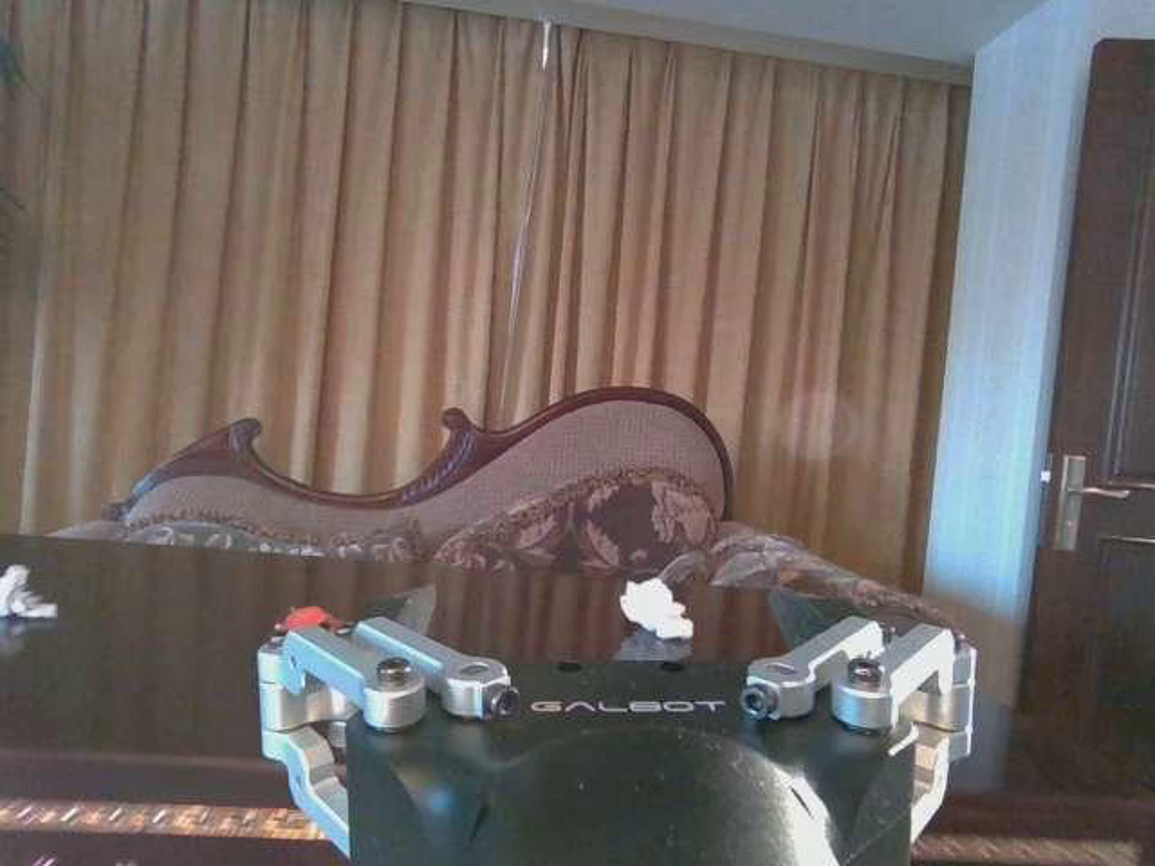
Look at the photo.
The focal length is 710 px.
Prompt: How wide must the gripper open to fit around the small white scrap at (646, 603)? (Unit: metres) Roughly is fine. Answer in a sentence.
Response: The breadth of the small white scrap at (646, 603) is about 0.04 m.

Prompt: The small white scrap at (646, 603): how long? (Unit: metres) Roughly is fine. Answer in a sentence.
Response: The true length of the small white scrap at (646, 603), not its pixel size, is 0.07 m.

